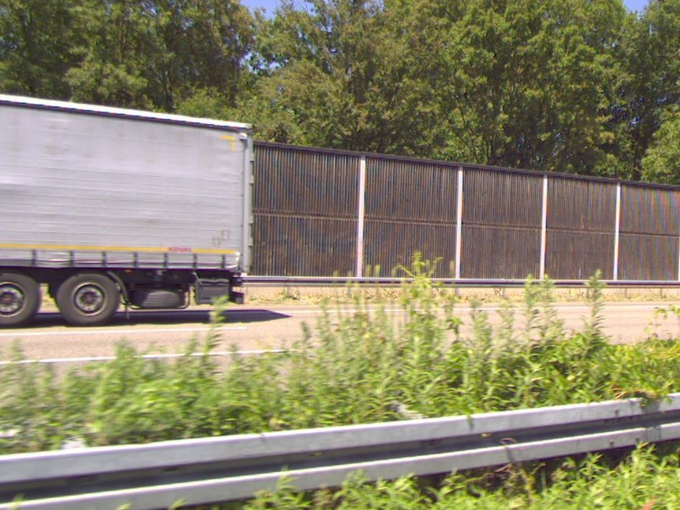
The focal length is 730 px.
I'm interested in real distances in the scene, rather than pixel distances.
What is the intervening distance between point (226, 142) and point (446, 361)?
1176 centimetres

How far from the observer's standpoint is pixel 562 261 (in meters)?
29.2

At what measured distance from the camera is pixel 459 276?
81.9 ft

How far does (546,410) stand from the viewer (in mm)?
4063

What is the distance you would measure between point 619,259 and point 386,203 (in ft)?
37.5

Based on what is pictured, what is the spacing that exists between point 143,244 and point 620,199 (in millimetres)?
22249

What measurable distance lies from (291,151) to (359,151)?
33.2 feet

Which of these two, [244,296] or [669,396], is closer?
[669,396]

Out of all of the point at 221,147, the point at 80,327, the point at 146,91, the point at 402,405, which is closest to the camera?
the point at 402,405

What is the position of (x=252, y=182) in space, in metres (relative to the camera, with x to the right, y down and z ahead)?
(-1.76, -1.45, 15.72)

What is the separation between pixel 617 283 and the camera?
30.4 meters

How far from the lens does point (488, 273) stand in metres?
27.8

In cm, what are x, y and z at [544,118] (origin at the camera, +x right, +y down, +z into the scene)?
(874, -564, 3024)

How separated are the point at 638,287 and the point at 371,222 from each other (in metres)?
13.3

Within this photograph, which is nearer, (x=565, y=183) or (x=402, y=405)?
(x=402, y=405)

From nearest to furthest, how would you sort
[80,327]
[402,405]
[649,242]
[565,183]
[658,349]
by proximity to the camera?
1. [402,405]
2. [658,349]
3. [80,327]
4. [565,183]
5. [649,242]

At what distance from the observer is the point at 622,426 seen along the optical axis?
4.34 meters

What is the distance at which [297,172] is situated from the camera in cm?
1607

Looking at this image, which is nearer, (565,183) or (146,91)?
(565,183)

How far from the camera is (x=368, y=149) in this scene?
25.7m

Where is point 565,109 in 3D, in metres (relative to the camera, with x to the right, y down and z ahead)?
(10.17, -6.34, 31.80)

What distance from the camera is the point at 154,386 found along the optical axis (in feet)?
11.9

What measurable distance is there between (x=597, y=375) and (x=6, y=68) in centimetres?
4267
